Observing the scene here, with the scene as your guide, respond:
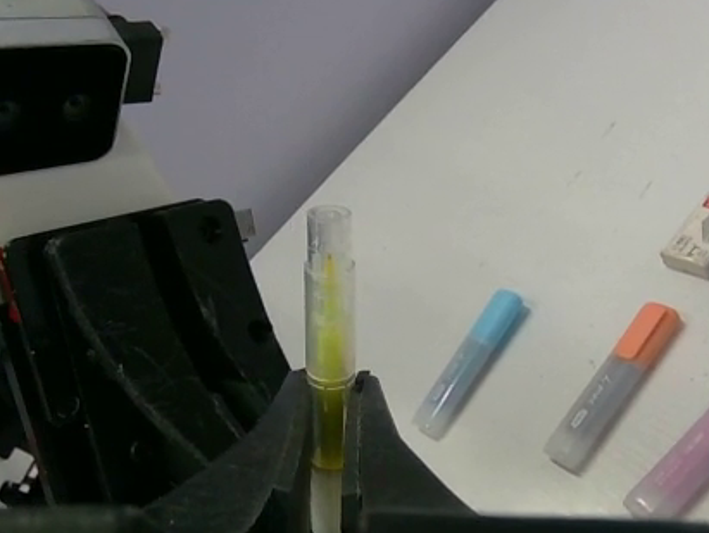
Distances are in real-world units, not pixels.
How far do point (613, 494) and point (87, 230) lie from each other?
31.5 cm

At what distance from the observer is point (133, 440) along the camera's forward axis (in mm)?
179

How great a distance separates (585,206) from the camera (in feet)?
1.707

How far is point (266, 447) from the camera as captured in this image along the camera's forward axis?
9.9 cm

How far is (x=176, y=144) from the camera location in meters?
0.745

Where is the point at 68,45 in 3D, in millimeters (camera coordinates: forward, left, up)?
(166, 69, 53)

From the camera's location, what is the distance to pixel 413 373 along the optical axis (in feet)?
1.677

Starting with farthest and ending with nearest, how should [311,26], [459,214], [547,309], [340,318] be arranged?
[311,26] → [459,214] → [547,309] → [340,318]

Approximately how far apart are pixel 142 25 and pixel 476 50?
645mm

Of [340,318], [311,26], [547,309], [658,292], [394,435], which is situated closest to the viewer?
[394,435]

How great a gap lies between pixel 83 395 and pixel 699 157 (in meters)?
0.461

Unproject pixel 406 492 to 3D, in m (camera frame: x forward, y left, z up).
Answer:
(0.082, -0.006, -0.028)

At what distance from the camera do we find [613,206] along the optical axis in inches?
19.87

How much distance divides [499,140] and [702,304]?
0.923ft

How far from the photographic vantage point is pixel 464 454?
0.437 m

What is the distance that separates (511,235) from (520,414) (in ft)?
0.553

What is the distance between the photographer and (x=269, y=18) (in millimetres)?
759

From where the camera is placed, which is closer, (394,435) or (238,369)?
(394,435)

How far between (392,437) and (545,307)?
1.304 feet

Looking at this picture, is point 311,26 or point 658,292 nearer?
point 658,292

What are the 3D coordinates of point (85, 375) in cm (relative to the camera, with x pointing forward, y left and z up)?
(17.3, 6.9, -2.8)

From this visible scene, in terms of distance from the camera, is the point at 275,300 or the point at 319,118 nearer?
the point at 275,300

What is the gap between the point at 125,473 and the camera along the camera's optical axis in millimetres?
177
